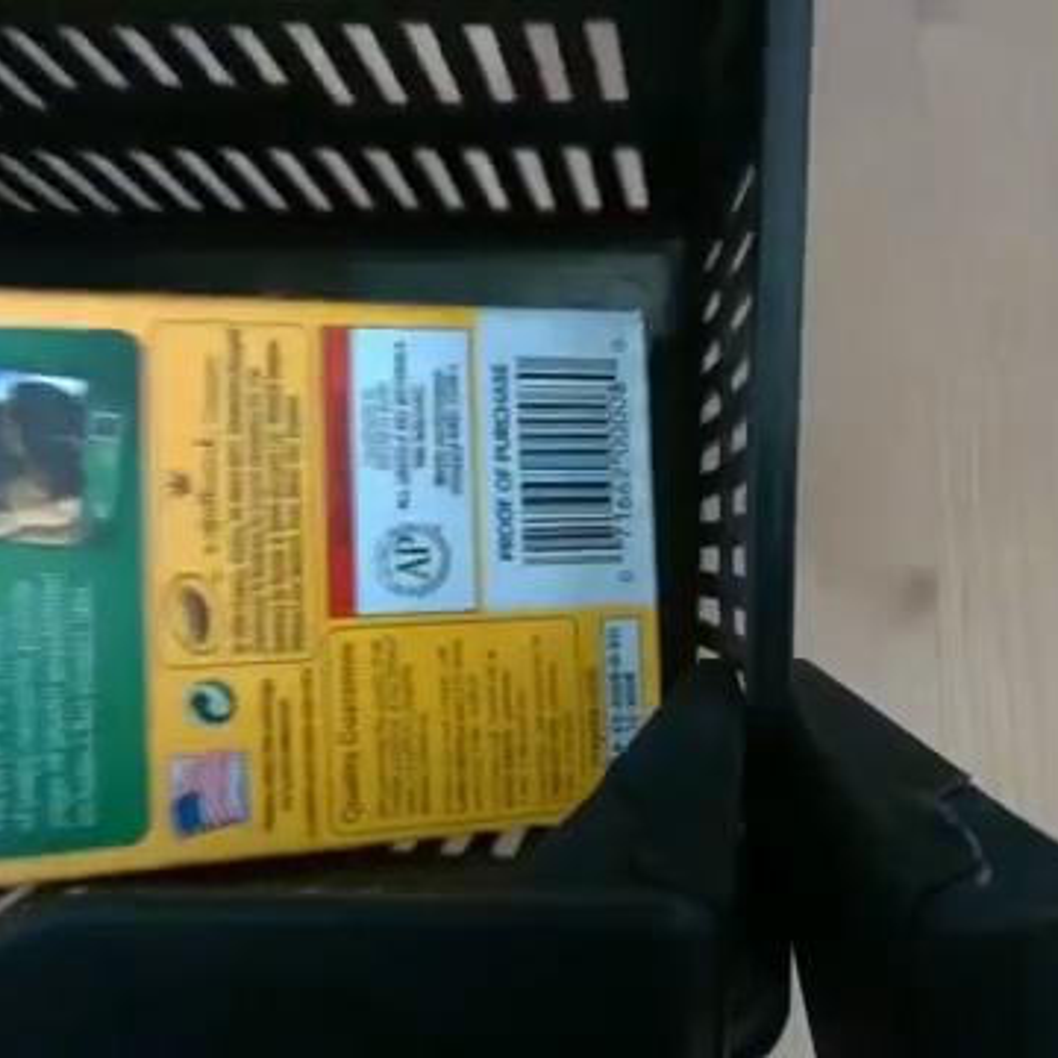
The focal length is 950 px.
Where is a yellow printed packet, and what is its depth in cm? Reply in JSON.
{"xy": [245, 592], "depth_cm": 12.1}
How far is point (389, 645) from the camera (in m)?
0.12
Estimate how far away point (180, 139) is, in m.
0.15
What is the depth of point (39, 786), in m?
0.11
